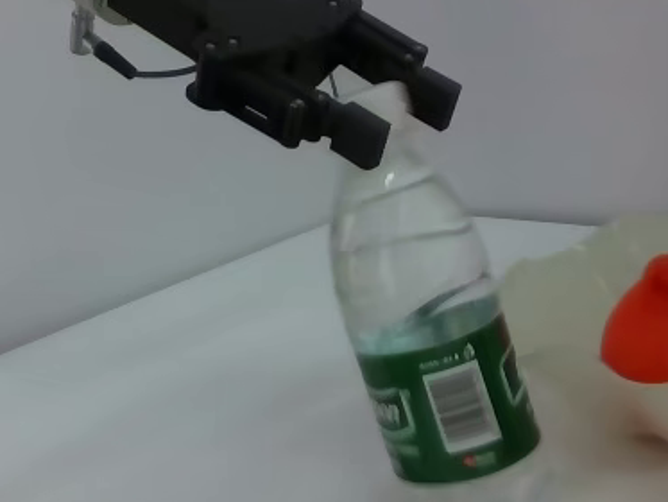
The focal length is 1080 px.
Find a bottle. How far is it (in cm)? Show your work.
Pixel: (423, 316)
Endpoints: (353, 345), (499, 301)
Size in the image = √((499 - 353)² + (345 - 301)²) = 152 px
True size ≈ 5.8 cm
Depth = focal length × true size / size in the image = 1080 × 5.8 / 152 = 41.2 cm
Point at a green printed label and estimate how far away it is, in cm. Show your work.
Pixel: (450, 402)
Endpoints: (381, 428), (523, 384)
Size in the image = √((523 - 381)² + (428 - 384)²) = 149 px
True size ≈ 5.6 cm
Depth = focal length × true size / size in the image = 1080 × 5.6 / 149 = 40.6 cm
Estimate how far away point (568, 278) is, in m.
0.56
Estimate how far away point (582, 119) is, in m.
0.79
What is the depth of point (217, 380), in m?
0.70
